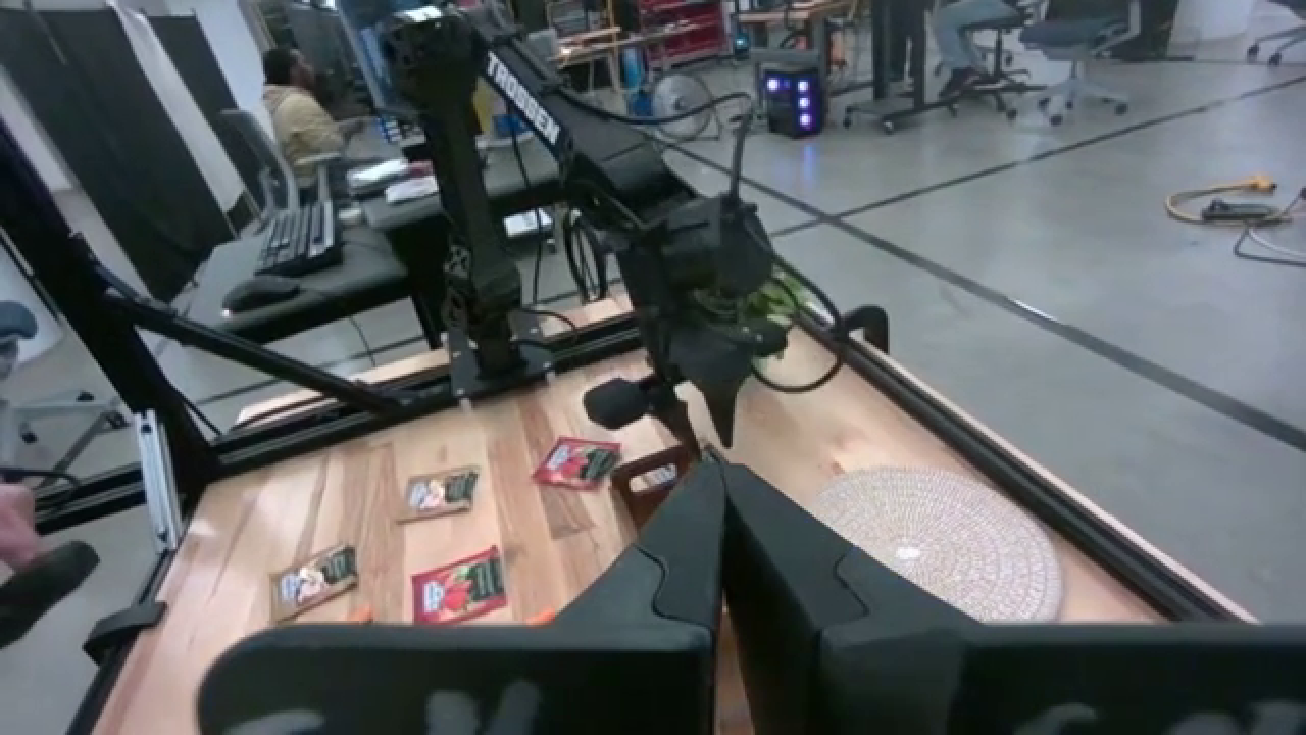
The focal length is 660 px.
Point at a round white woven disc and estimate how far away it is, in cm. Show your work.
Location: (941, 529)
Edge pixels: (845, 474), (1059, 597)
Apparent size = sqrt((1059 - 845)^2 + (597 - 474)^2) = 247 px
Actual size: about 17.8 cm
Distance from the camera = focal length * actual size / apparent size = 660 * 17.8 / 247 = 47.6 cm
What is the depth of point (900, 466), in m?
0.578
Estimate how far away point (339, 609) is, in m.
0.549
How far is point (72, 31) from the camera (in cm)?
316.2
